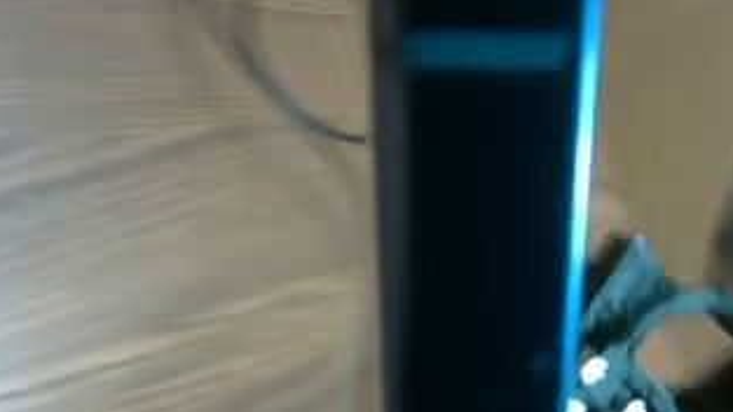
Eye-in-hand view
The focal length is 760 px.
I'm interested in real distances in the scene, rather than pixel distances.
Length of the straight line joining the spot at [240, 310] and the spot at [186, 368]? Roughly is fine.

2in

Looking at this photo, is the spot at [186, 368] farther from the camera than the spot at [183, 15]? Answer yes or no.

No

Between the spot at [270, 15] and the spot at [298, 321], which is further from where the shot was taken?

The spot at [270, 15]

Tell me how far into the scene the spot at [666, 45] sits, measured from the camera. Roughly is fine.

37in

Checking: how far is the spot at [240, 310] from my camera right now? Roughly is fine.

20in

Find the depth of the spot at [69, 268]. Roughly is fine.

17in

